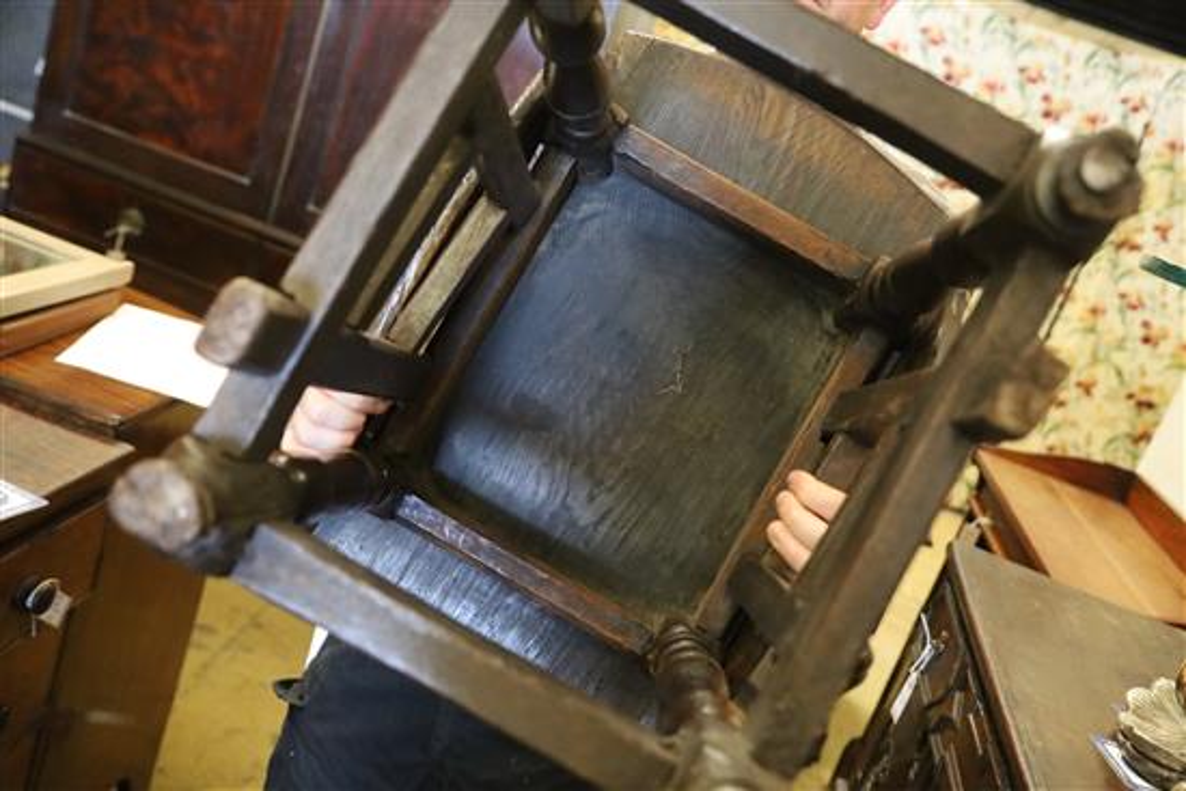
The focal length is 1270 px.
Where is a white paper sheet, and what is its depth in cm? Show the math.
Location: (147, 354)
Endpoints: (78, 339), (225, 376)
Apparent size = sqrt((225 - 78)**2 + (376 - 339)**2) = 152 px
Real size ~ 19.0 cm
Distance from the camera = focal length * real size / apparent size = 1270 * 19.0 / 152 = 158.8 cm
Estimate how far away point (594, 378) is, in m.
1.158
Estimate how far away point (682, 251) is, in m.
1.156
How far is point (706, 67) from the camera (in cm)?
114.7
